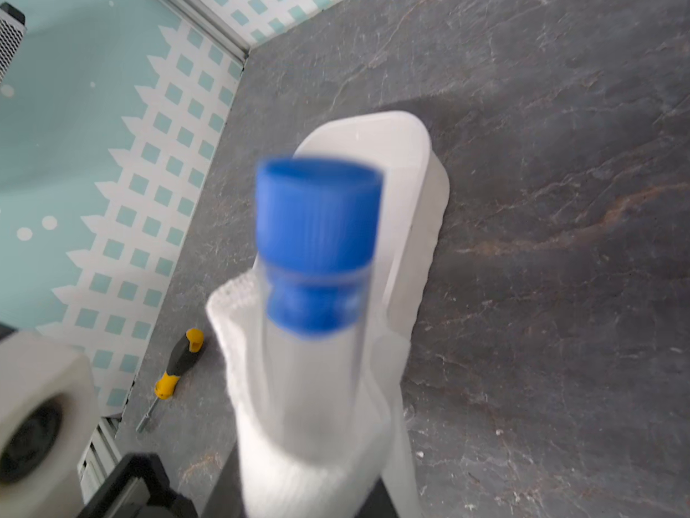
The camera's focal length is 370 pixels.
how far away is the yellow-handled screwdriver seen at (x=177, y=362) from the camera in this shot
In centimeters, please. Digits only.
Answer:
48.9
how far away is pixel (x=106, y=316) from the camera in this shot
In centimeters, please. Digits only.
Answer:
62.8
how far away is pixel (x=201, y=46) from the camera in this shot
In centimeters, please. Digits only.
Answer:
70.5
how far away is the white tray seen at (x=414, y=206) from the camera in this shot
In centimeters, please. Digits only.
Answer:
27.8
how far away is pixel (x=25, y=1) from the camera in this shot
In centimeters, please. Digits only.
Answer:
48.8
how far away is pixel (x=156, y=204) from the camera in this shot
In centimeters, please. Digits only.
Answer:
67.2
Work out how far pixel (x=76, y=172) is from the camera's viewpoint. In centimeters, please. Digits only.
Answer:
56.6
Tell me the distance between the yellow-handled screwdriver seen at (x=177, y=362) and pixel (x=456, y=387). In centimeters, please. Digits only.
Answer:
37.1
